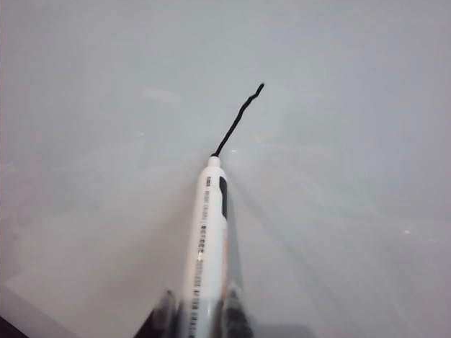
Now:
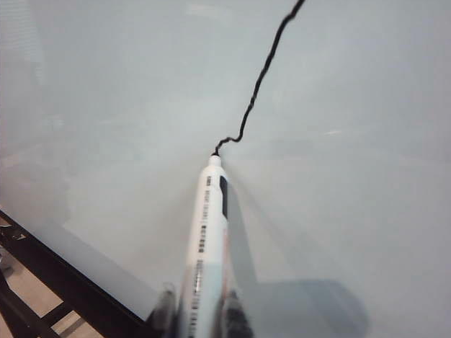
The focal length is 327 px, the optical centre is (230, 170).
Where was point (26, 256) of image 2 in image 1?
out of view
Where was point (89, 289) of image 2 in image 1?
out of view
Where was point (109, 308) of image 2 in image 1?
out of view
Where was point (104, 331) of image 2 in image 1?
out of view
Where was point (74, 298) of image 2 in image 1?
out of view
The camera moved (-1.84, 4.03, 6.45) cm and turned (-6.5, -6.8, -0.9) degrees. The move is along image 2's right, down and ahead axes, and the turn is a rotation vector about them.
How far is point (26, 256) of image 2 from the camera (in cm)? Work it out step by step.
Match in image 1: out of view, so can't triangulate
Depth by eye: about 47.5 cm
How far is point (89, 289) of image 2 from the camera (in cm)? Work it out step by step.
Match in image 1: out of view, so can't triangulate
Depth by eye: about 42.9 cm
